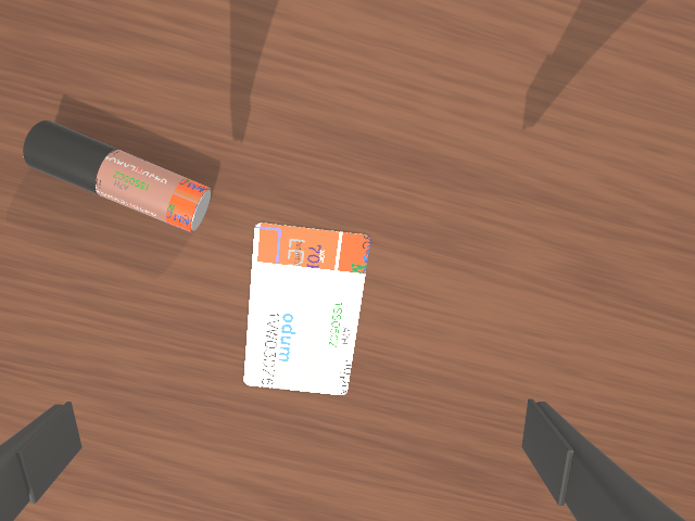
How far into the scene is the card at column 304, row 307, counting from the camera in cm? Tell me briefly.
19.2 cm or so.

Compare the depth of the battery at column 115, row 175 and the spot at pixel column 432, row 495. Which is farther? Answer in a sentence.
The spot at pixel column 432, row 495 is farther.

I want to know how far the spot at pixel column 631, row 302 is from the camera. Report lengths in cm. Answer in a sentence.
It's roughly 20.2 cm from the lens.

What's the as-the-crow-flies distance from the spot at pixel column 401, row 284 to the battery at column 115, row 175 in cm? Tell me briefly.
Roughly 13.3 cm.

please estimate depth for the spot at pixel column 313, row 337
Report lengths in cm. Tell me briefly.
Close to 19.6 cm.

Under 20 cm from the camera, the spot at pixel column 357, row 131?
yep

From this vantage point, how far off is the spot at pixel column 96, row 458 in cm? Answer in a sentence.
I'd estimate 21.0 cm.

